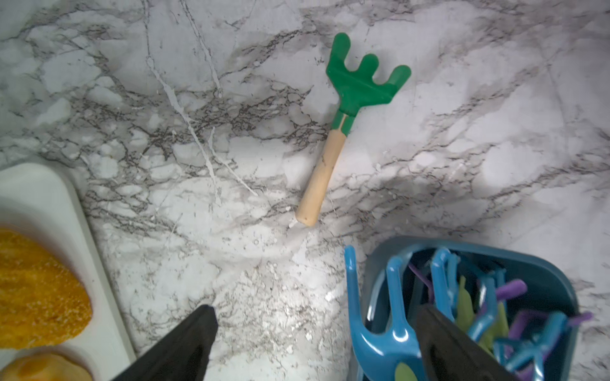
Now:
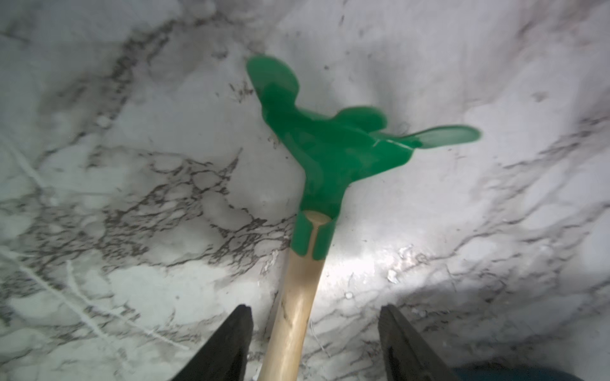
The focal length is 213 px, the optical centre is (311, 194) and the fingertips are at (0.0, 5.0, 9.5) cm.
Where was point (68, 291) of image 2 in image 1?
[206, 145]
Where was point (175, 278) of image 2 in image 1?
[264, 147]
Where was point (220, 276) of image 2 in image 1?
[287, 150]
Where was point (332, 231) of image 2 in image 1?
[351, 124]
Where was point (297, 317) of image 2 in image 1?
[330, 161]
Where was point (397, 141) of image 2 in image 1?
[384, 92]
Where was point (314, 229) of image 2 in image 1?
[343, 116]
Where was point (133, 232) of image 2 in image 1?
[251, 117]
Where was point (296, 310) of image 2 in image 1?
[330, 158]
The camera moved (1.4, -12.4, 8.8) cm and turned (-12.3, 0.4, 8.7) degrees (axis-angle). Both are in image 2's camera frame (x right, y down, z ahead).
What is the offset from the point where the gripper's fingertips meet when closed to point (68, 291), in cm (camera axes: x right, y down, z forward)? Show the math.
In image 1: (206, 145)
Lens distortion: small
Without the rotation = (206, 145) rotated by (12.3, -0.4, -8.7) degrees = (187, 112)
Shift in y = 112 - 291 = -179 px
Pixels from centre = 112 - 194 = -82 px
Depth = (focal length * move down - pixels from centre * move ahead) / shift = (213 * (-12.4) - (-82) * 8.8) / (-179) = (-2641.2 - (-721.6)) / (-179) = -1919.6 / (-179) = 10.7 cm
Right of the camera: about -12.3 cm
Down from the camera: about 4.6 cm
From the fingertips = (right, down, depth) - fingertips = (-12.3, 4.6, 10.7) - (0.0, 5.0, 9.5) = (-12.3, -0.4, 1.2) cm
Between the fingers? no
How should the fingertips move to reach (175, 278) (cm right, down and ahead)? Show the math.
In image 1: (264, 147)
Lens distortion: small
Without the rotation = (264, 147) rotated by (12.3, -0.4, -8.7) degrees = (248, 105)
Shift in y = 105 - 278 = -173 px
Pixels from centre = 105 - 194 = -89 px
Depth = (focal length * move down - pixels from centre * move ahead) / shift = (213 * (-12.4) - (-89) * 8.8) / (-173) = (-2641.2 - (-783.2)) / (-173) = -1858 / (-173) = 10.7 cm
Right of the camera: about -6.8 cm
Down from the camera: about 4.0 cm
From the fingertips = (right, down, depth) - fingertips = (-6.8, 4.0, 10.7) - (0.0, 5.0, 9.5) = (-6.8, -1.0, 1.2) cm
Between the fingers? no
